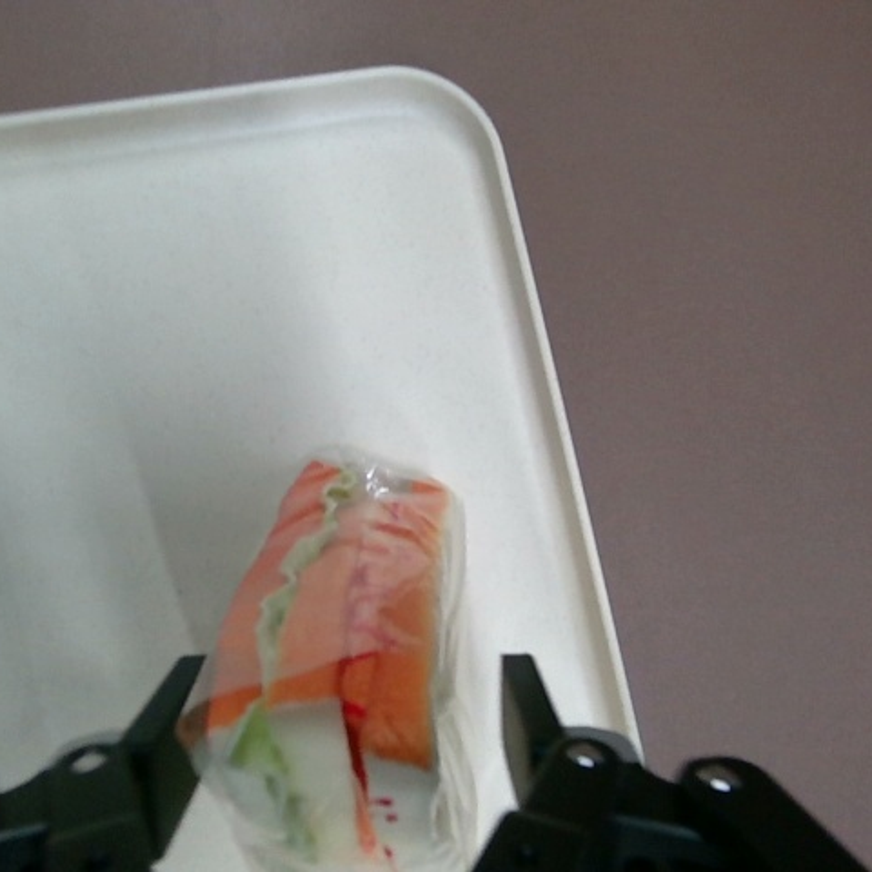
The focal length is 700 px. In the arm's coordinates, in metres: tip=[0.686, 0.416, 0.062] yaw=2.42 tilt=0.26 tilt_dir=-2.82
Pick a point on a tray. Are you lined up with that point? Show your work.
Tray: at (91, 275)
Where the gripper would land: (361, 677)
Error right in the image ≈ -0.078 m
Error up in the image ≈ 0.111 m
Image right, in the arm's axes = (cos(yaw), sin(yaw)) = (cos(2.42), sin(2.42)) = (-0.751, 0.661)
Image up, in the arm's axes = (-sin(yaw), cos(yaw)) = (-0.661, -0.751)
Move = error right × image right + error up × image up = -0.078 × (-0.751, 0.661) + 0.111 × (-0.661, -0.751) = (-0.015, -0.135) m
New position = tip + move = (0.686, 0.416) + (-0.015, -0.135) = (0.671, 0.281) m
Length of the move = √((-0.015)² + (-0.135)²) = 0.136 m
Lined up (within 0.02 m)? 0.136 ≥ 0.02, so no
